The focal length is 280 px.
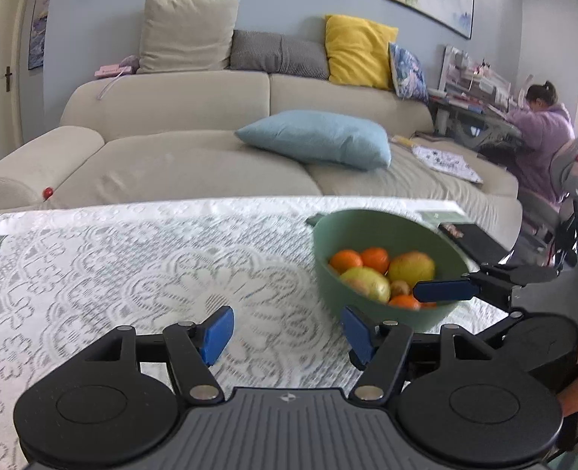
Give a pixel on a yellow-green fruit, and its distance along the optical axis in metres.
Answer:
(364, 281), 0.280 metres

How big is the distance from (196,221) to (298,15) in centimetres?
130.9

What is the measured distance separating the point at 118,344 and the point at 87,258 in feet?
1.166

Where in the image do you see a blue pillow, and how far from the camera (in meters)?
(316, 137), 0.745 meters

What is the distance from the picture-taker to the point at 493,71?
1.375 metres

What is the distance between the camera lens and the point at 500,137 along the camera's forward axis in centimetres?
115.7

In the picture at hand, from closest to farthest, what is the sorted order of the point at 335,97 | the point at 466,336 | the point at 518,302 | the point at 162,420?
the point at 162,420 → the point at 466,336 → the point at 518,302 → the point at 335,97

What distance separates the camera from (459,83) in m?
1.442

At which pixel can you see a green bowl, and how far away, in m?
[336, 286], 0.254 m

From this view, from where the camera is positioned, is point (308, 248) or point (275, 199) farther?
point (275, 199)

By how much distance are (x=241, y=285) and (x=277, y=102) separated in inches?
41.79

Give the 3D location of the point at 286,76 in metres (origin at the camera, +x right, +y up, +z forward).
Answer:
(-0.011, 0.744, 1.171)

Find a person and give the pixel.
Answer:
(545, 136)

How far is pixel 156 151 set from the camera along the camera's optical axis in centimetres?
73.3

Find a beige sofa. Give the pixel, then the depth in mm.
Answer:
(173, 106), 1038 mm

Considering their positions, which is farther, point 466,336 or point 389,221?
point 389,221

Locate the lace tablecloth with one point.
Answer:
[136,263]

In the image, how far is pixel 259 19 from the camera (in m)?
1.092

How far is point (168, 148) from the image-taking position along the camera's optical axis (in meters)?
0.759

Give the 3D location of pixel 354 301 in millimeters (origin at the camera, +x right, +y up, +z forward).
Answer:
(59, -60, 244)

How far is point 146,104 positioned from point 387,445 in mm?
1294

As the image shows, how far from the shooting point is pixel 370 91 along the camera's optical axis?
1281mm

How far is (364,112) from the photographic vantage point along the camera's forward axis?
1.289 metres
